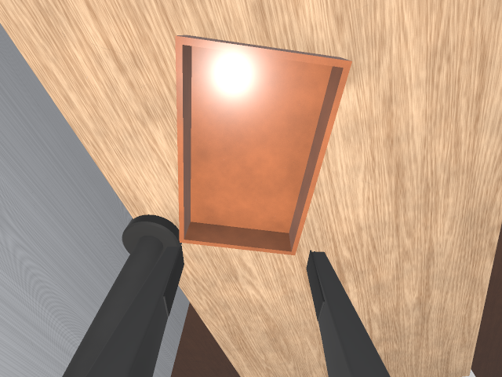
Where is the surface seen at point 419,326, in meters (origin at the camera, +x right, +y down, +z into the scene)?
(0.342, 0.280, 0.534)

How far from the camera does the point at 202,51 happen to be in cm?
28.5

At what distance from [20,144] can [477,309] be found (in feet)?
3.276

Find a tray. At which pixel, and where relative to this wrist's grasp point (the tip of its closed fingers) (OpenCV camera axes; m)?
(251,140), offset (0.003, -0.094, 0.214)

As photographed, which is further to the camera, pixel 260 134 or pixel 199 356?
pixel 199 356

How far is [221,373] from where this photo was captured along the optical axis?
197.1 centimetres

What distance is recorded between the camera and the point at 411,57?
285mm

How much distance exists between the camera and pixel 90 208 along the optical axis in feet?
2.370

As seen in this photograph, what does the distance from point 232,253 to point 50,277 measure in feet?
1.414

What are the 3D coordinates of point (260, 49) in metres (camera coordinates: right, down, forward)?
(0.008, -0.130, 0.247)

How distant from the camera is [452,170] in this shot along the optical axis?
35.3 cm

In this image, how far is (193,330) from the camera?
1.693 m

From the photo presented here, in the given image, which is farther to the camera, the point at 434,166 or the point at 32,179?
the point at 32,179

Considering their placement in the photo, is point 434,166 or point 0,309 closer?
point 434,166

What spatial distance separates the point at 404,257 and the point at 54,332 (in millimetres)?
702

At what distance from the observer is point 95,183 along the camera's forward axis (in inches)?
30.00

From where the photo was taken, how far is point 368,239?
16.49 inches

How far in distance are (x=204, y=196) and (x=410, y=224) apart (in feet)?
1.033
